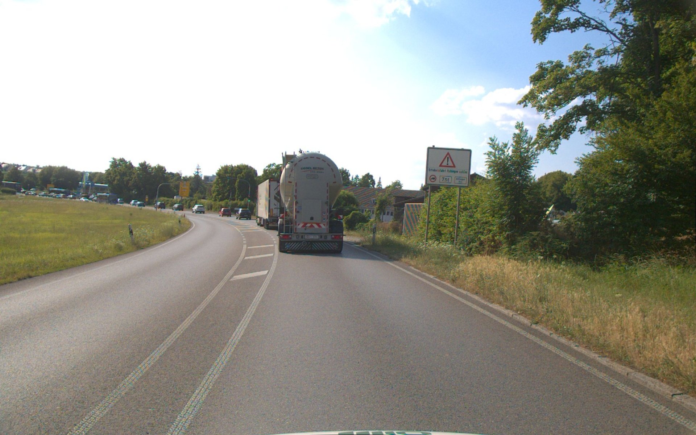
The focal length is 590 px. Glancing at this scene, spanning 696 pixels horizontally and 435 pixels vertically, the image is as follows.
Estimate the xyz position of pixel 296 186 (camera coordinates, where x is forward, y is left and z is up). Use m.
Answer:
(24.81, 2.42, 1.11)

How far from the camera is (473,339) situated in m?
7.35

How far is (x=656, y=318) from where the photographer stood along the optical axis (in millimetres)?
7734

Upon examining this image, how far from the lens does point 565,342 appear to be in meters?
7.25

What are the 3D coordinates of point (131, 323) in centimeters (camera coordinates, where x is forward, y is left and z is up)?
(818, 311, -146)

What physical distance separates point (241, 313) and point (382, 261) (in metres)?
10.5

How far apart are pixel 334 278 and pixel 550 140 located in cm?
1491

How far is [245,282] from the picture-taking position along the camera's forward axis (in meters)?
13.0

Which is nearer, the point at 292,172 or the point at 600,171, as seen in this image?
the point at 600,171

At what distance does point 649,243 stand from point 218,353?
48.3ft

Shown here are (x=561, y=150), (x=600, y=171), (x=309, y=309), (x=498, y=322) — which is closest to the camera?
(x=498, y=322)

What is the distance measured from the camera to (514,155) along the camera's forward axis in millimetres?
20230

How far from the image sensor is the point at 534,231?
18.8m

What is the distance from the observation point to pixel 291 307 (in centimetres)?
964

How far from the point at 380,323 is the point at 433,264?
8972 millimetres

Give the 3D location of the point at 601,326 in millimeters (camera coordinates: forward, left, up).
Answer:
(7266, -3076, -1329)

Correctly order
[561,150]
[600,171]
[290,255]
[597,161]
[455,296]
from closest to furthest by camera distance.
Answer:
1. [455,296]
2. [600,171]
3. [597,161]
4. [290,255]
5. [561,150]

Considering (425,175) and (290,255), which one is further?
(290,255)

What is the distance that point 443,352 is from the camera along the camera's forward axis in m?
6.65

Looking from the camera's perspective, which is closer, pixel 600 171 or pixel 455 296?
pixel 455 296

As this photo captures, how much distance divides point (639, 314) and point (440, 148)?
12909 millimetres

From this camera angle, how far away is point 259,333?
24.7 ft

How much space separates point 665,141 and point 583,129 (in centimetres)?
927
